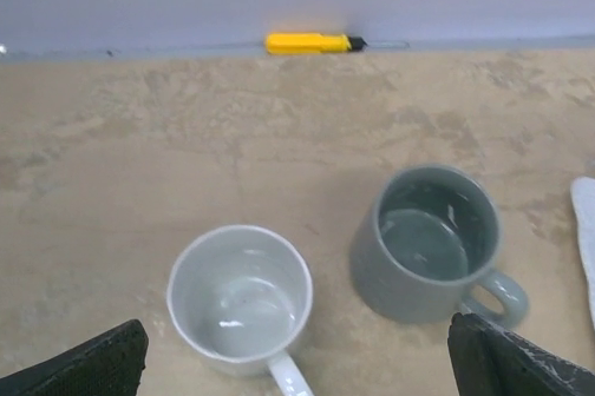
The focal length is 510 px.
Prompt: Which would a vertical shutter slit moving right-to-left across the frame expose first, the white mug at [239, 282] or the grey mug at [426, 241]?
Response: the grey mug

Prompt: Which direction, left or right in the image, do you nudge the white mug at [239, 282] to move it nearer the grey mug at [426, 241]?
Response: right

